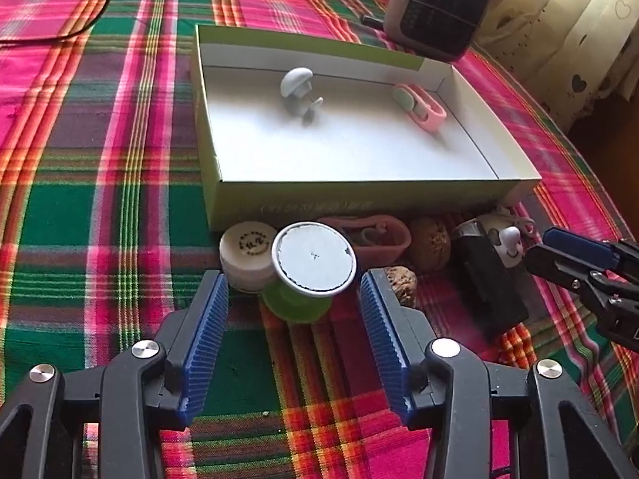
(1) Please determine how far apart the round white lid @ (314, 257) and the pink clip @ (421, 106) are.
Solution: I'd say 193 mm.
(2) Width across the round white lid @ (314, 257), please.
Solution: Maybe 34 mm.
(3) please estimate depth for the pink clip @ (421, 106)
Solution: The depth is 277 mm.
